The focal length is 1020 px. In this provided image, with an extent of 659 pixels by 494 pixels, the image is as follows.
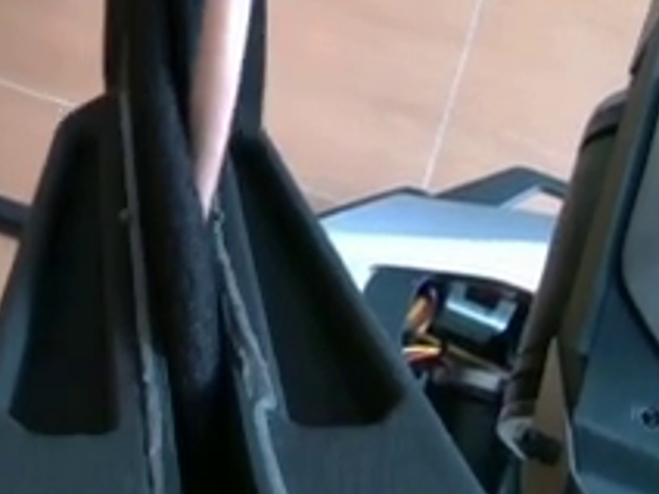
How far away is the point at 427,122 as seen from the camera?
144.3 cm

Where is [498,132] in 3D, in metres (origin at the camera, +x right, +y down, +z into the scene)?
(0.219, -0.159, 1.451)

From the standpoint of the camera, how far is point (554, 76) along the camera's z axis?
1.49 metres

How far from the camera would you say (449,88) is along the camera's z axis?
146.4 cm

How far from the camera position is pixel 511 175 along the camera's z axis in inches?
45.96

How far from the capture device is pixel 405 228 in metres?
1.10

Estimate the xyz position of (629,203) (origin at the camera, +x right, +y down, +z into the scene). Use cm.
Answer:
(11.1, -1.8, 42.5)

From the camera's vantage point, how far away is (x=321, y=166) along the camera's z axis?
1.40 m

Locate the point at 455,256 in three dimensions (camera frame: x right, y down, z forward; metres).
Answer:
(0.121, 0.007, 1.100)

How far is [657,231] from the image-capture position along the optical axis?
0.41 m

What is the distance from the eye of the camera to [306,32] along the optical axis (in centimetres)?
145.8

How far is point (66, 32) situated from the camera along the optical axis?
139.2 centimetres
